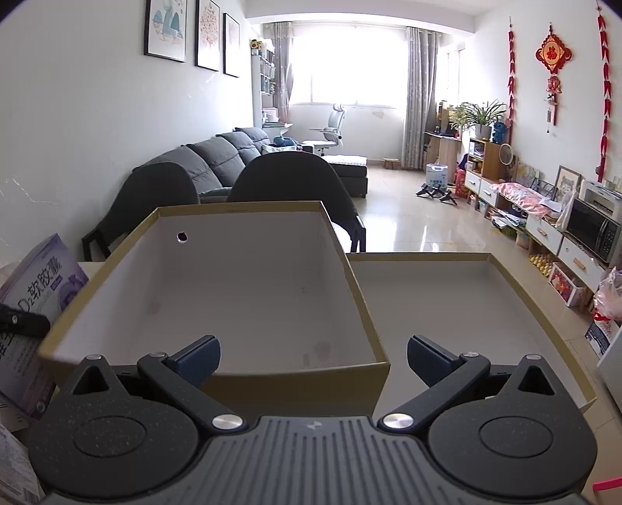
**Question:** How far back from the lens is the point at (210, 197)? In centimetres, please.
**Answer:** 116.4 cm.

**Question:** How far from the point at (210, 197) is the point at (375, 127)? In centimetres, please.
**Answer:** 382.4 cm.

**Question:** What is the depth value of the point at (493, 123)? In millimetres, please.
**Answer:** 2418 mm.

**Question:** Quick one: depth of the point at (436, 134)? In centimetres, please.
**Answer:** 396.9 cm.

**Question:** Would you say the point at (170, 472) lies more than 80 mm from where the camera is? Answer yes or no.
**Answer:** No.

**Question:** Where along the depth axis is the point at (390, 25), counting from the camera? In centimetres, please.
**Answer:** 315.1 cm.

